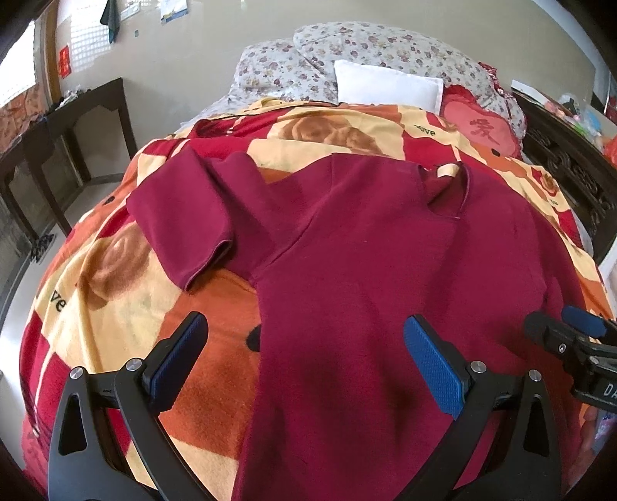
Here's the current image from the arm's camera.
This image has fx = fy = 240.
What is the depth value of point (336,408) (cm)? 13.9 cm
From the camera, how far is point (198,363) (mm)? 162 mm
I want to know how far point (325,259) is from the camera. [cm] 20.9 cm
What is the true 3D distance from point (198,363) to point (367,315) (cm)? 14.2 cm
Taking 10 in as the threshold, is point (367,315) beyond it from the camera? no
